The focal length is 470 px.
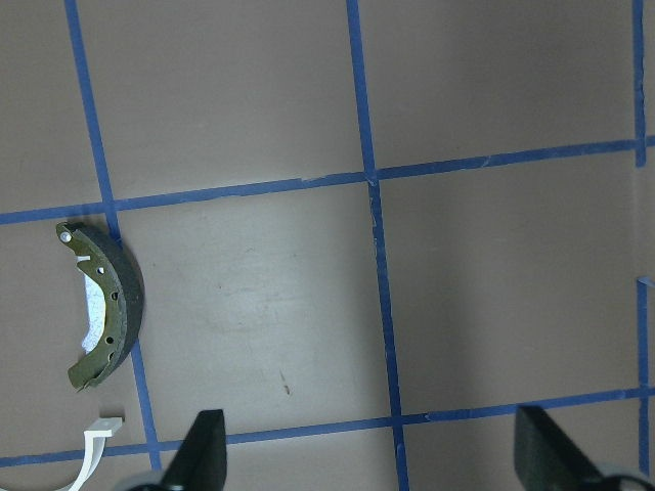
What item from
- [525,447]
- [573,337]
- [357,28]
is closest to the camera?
[525,447]

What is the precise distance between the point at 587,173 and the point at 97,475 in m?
0.553

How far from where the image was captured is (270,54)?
1.351ft

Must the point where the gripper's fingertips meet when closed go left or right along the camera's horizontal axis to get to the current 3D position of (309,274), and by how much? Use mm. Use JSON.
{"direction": "left", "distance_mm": 32}

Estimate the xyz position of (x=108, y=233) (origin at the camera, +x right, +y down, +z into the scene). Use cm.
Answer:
(-20.3, -1.3, 43.6)

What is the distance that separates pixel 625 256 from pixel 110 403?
510mm

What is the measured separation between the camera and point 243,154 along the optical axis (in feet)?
1.394

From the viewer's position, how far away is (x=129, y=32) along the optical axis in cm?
40.8

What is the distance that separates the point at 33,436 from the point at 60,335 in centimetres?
11.1

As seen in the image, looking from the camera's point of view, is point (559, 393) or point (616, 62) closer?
point (616, 62)

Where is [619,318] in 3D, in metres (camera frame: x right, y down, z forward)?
(0.274, 0.068, 0.449)

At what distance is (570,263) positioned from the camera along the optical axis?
44.0 cm

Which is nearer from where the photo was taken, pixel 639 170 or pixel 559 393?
pixel 639 170

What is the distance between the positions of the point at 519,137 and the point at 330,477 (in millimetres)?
372

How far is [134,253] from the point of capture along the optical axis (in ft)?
1.438

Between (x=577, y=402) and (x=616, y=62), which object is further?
(x=577, y=402)

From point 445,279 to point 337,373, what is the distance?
137 mm

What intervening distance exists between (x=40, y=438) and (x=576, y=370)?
529 millimetres

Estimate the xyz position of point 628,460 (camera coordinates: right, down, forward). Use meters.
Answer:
(0.299, 0.214, 0.472)

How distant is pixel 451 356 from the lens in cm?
45.5

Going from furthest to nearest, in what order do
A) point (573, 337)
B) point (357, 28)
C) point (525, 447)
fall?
point (573, 337) → point (357, 28) → point (525, 447)

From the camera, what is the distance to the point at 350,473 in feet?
1.554

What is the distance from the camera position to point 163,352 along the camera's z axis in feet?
1.487

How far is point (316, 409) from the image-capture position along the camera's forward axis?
0.463 meters

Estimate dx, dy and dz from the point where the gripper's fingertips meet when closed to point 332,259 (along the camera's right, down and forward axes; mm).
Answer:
(-11, -46, 279)

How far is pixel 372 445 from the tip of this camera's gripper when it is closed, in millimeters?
339

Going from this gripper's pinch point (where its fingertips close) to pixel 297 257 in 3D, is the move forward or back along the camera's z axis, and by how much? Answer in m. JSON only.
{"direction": "forward", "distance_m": 0.279}
